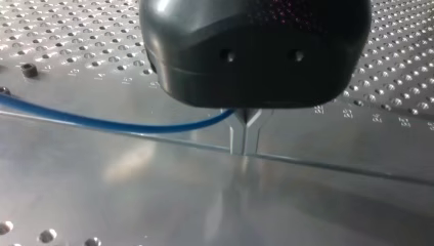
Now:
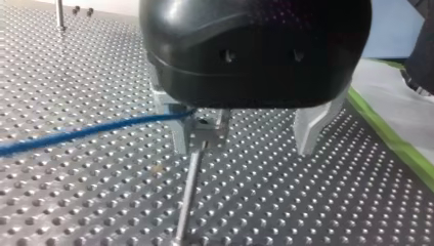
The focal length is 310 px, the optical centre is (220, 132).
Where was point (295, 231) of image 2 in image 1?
[409, 96]
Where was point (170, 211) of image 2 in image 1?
hidden
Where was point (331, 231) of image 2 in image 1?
out of view
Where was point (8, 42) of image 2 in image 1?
out of view
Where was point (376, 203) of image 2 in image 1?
out of view
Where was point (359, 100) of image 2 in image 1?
out of view
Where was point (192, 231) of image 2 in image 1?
hidden
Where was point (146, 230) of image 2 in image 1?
hidden
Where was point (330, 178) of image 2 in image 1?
out of view
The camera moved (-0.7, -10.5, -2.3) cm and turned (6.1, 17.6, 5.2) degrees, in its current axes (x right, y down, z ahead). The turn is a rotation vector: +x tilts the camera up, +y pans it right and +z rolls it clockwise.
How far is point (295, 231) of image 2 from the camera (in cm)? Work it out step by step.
Match in image 1: (409, 96)
Lens distortion: small
Without the rotation = (409, 96) rotated by (-6.1, -17.6, -5.2) degrees = (293, 121)
Disparity in y = 121 - 231 = -110 px
Pixels from centre = 121 - 132 = -11 px
Depth = (focal length * move down - pixels from centre * move ahead) / disparity = (310 * (-10.5) - (-11) * (-2.3)) / (-110) = (-3255 - 25.3) / (-110) = -3280.3 / (-110) = 29.8 cm
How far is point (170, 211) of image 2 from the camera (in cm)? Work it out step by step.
Match in image 1: hidden, so can't triangulate
Depth by eye ≈ 29.1 cm
